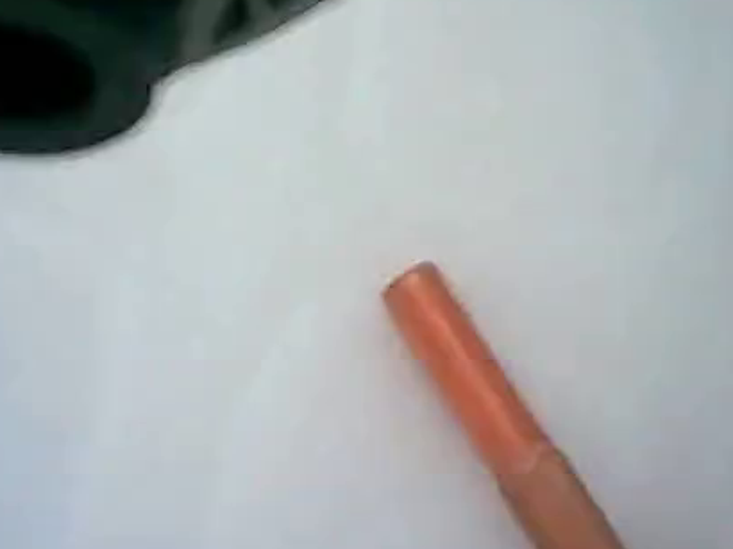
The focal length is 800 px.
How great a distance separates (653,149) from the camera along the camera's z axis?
238 mm

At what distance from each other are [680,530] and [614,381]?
5.5cm

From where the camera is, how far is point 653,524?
0.255 metres

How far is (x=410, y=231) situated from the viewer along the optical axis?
0.241 m

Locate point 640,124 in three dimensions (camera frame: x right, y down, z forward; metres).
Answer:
(0.081, -0.044, 0.237)

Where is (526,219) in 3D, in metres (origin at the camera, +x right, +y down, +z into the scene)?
(0.048, -0.017, 0.241)

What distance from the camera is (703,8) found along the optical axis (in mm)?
233

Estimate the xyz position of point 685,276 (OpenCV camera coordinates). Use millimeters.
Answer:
(98, 1, 244)

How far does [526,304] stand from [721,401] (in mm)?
70

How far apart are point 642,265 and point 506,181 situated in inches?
1.95

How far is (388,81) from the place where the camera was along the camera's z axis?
23.5cm

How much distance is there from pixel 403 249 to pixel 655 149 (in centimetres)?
8.0

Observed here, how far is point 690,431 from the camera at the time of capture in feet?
0.825

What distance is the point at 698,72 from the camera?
0.236 meters

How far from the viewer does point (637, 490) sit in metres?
0.253

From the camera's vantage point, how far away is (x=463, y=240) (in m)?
0.241
